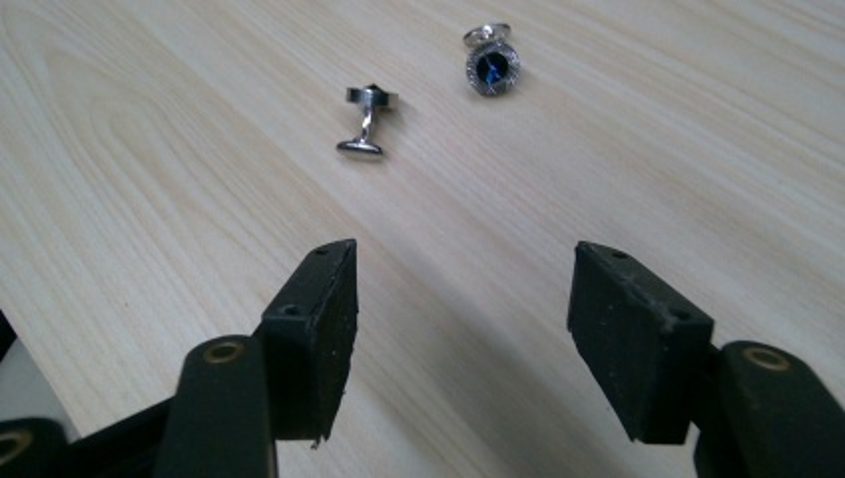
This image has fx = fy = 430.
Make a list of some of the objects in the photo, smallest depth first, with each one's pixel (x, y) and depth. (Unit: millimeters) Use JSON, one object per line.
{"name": "silver cufflink", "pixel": [493, 66], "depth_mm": 150}
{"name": "silver cufflink", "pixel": [373, 98], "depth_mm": 150}

